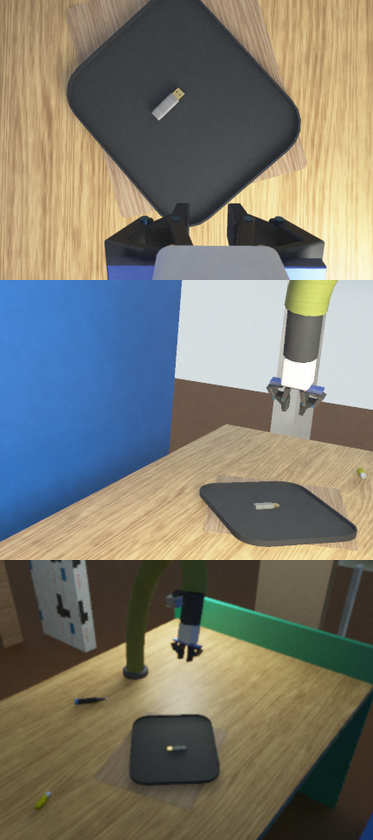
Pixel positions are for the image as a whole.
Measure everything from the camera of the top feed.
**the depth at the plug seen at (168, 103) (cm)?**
It's 36.9 centimetres away.

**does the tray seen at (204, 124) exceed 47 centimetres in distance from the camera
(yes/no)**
No.

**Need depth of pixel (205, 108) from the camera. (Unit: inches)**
Around 14.7 inches.

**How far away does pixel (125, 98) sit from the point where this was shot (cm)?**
Pixel (125, 98) sits about 38.2 centimetres away.

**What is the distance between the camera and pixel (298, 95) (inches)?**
Its depth is about 14.5 inches.

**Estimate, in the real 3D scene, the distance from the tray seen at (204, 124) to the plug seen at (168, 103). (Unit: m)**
I'd say 0.056 metres.

